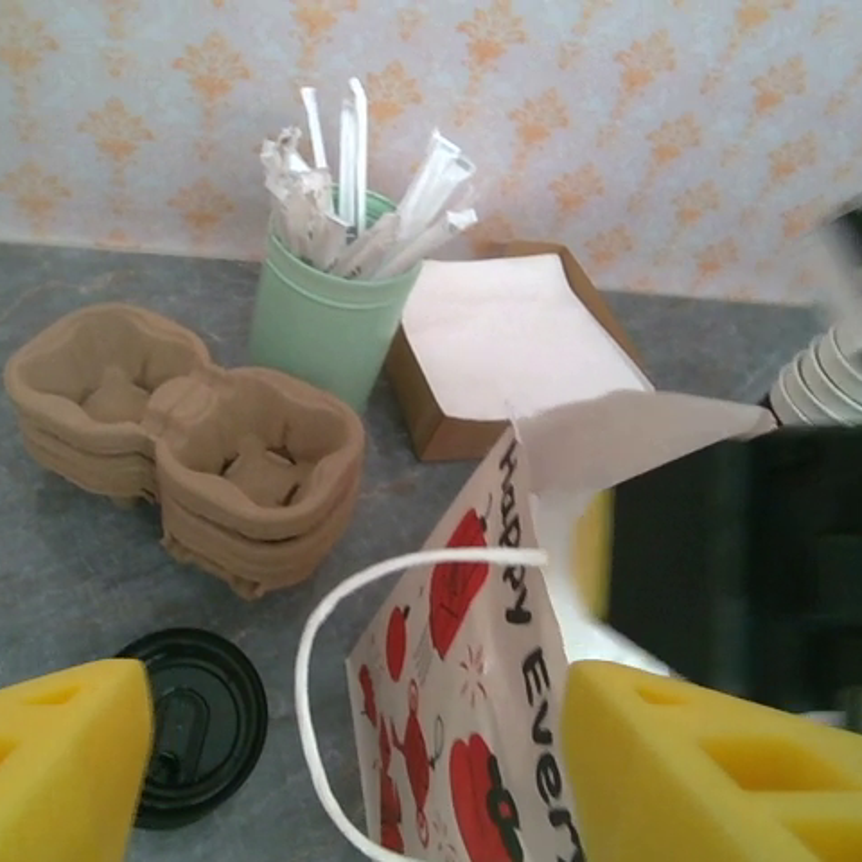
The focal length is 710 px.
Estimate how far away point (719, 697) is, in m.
0.078
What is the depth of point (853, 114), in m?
0.670
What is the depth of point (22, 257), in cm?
59.8
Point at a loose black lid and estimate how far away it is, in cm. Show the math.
Position in the image: (182, 721)
Edge pixels: (185, 628), (207, 812)
Size in pixels = sqrt((207 - 185)^2 + (812 - 628)^2) = 185 px
Actual size: about 8.9 cm
Depth = focal length * actual size / size in pixels = 710 * 8.9 / 185 = 34.2 cm
